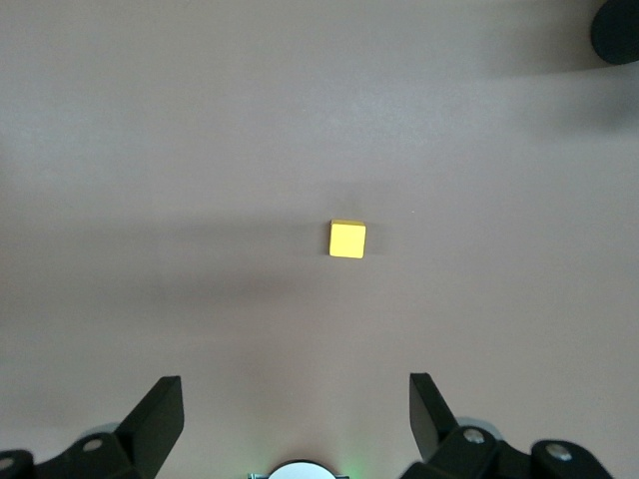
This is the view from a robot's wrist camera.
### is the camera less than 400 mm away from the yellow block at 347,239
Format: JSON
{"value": false}

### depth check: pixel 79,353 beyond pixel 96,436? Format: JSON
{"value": true}

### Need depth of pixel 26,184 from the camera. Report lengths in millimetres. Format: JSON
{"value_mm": 603}

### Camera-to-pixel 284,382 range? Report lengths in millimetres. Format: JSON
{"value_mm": 673}

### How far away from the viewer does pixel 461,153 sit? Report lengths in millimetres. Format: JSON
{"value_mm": 591}

